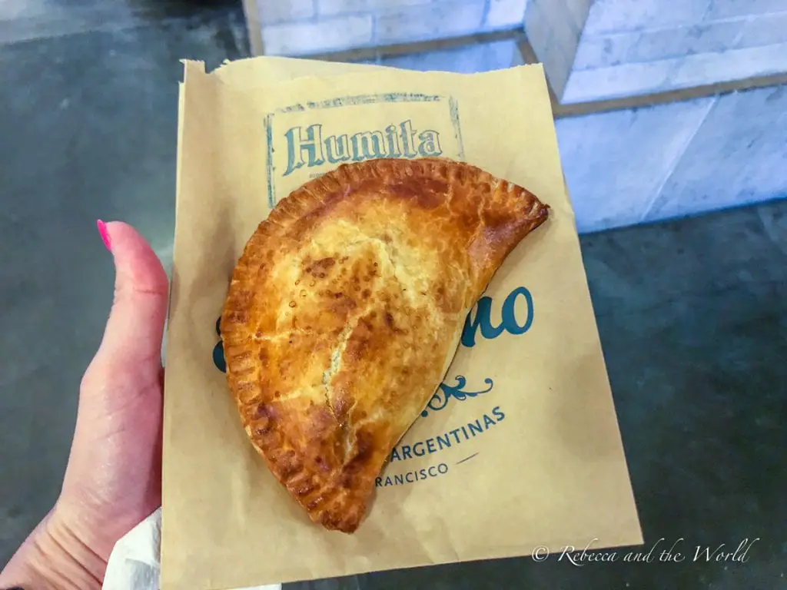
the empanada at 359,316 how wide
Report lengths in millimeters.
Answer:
91
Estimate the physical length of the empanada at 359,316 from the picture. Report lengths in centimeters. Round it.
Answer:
14
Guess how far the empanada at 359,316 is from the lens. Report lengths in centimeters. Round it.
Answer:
33
